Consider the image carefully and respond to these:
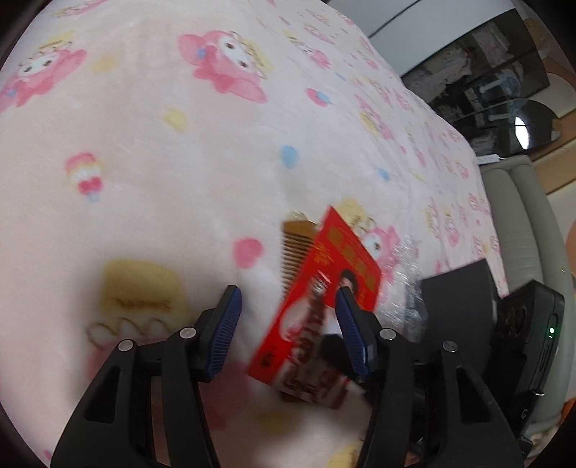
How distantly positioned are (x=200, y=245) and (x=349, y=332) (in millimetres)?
80

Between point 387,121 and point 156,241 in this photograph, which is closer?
point 156,241

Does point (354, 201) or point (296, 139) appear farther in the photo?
point (354, 201)

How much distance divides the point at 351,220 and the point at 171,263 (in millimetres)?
141

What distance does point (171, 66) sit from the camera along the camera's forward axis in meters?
0.100

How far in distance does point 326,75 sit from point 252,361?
1.089ft

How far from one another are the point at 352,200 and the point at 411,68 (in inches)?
68.42

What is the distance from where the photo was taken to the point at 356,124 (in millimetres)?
236

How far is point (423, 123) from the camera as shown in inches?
21.86

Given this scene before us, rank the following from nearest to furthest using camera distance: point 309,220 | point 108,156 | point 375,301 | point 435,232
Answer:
point 108,156 → point 309,220 → point 375,301 → point 435,232

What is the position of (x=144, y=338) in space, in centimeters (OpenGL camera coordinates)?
(-6.2, -4.5, -7.4)

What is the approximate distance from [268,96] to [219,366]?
18.0cm

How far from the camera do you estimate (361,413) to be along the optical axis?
129 mm

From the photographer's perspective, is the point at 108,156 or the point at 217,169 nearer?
the point at 108,156

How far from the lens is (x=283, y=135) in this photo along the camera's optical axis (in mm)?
153

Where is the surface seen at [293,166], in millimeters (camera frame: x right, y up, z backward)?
(5, 49, -152)

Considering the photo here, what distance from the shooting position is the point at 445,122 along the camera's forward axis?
2.656 feet

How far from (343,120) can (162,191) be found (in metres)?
0.207

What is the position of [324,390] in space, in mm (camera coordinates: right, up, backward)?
(25, -102, -118)

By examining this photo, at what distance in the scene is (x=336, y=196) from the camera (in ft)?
0.574

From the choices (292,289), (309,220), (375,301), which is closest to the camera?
(292,289)

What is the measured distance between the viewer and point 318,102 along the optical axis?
0.666 feet

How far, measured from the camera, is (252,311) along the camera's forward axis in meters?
0.107
